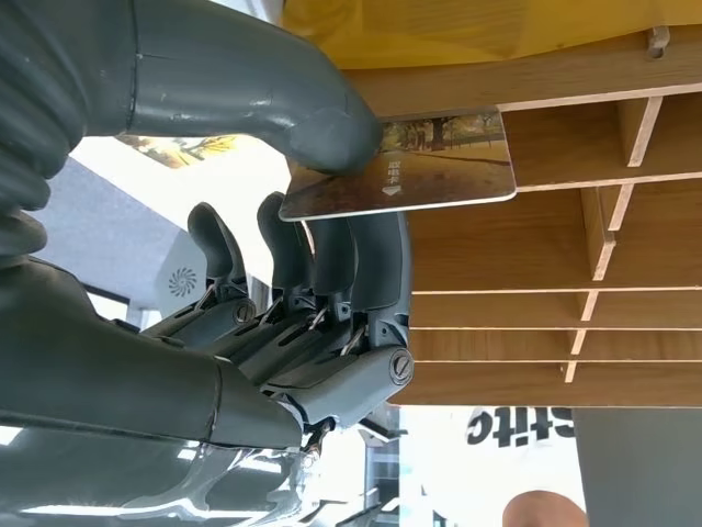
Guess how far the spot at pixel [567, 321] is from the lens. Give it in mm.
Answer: 186 mm
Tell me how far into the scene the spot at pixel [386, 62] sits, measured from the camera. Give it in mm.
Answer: 135 mm
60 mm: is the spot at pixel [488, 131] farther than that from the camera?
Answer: yes
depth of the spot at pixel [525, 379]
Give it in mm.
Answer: 231 mm
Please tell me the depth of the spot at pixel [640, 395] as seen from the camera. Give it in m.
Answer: 0.216 m
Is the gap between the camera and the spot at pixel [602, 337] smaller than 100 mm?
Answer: no
